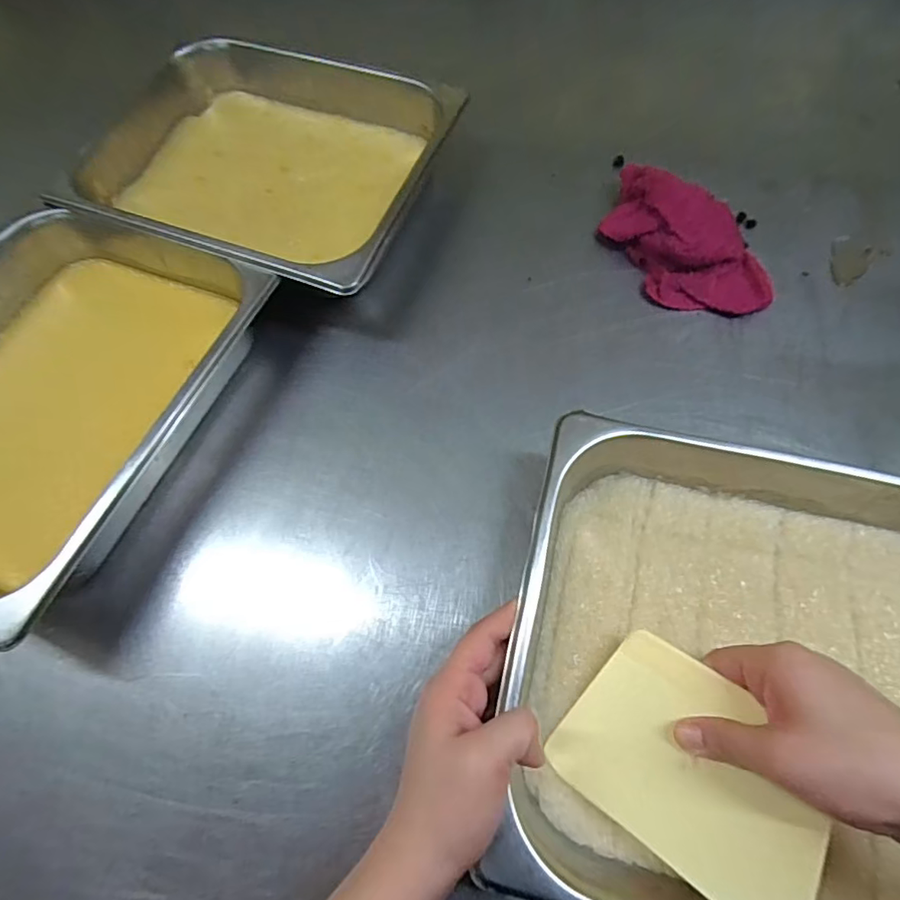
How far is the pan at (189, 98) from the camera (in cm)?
50.9
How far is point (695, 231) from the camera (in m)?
0.448
